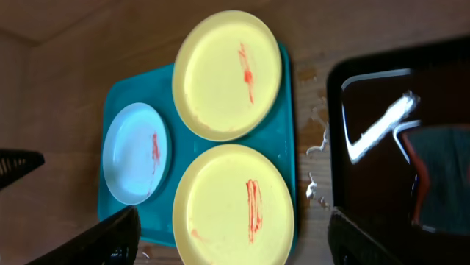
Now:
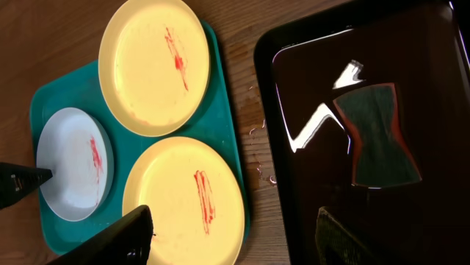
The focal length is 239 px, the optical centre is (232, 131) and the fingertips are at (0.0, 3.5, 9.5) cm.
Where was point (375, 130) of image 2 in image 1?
[450, 171]
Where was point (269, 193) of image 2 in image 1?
[319, 215]
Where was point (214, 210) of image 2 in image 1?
[261, 220]
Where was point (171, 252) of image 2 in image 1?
[213, 253]
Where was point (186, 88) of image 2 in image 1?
[251, 101]
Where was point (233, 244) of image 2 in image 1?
[278, 256]
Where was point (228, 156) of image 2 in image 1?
[283, 170]
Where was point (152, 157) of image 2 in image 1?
[208, 160]
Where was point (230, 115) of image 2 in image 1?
[291, 133]
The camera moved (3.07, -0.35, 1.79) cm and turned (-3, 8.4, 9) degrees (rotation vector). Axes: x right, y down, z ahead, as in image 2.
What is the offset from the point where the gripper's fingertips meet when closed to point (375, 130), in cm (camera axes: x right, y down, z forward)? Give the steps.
Same point in image 1: (450, 171)
Lens distortion: small
Corrected for the turn = (450, 171) rotated by (3, -8.4, -9) degrees = (395, 127)
Disparity in x = 395 - 375 = 20 px
Pixels from centre = 395 - 232 = 163 px
Depth = (focal length × move right - pixels from centre × move ahead) / disparity = (239 × 3.07 - 163 × 1.79) / 20 = (733.73 - 291.77) / 20 = 441.96 / 20 = 22.1 cm
Right of the camera ≈ 13.4 cm
Down from the camera ≈ -0.1 cm
From the fingertips = (right, down, depth) - fingertips = (13.4, -0.1, 22.1) - (0.0, 3.5, 9.5) = (13.4, -3.6, 12.6) cm
Between the fingers? no
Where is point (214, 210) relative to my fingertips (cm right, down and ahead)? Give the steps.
Same point in image 1: (261, 220)
Lens distortion: small
Corrected for the turn = (261, 220) rotated by (3, -8.4, -9) degrees = (238, 202)
Disparity in x = 238 - 214 = 24 px
Pixels from centre = 238 - 232 = 6 px
Depth = (focal length × move right - pixels from centre × move ahead) / disparity = (239 × 3.07 - 6 × 1.79) / 24 = (733.73 - 10.74) / 24 = 722.99 / 24 = 30.1 cm
Right of the camera = (x - centre x) × depth / focal length = (214 - 232) × 30.1 / 239 = -2.3 cm
Down from the camera = (y - centre y) × depth / focal length = (210 - 131) × 30.1 / 239 = 9.9 cm
From the fingertips = (right, down, depth) - fingertips = (-2.3, 9.9, 30.1) - (0.0, 3.5, 9.5) = (-2.3, 6.4, 20.6) cm
Between the fingers? no
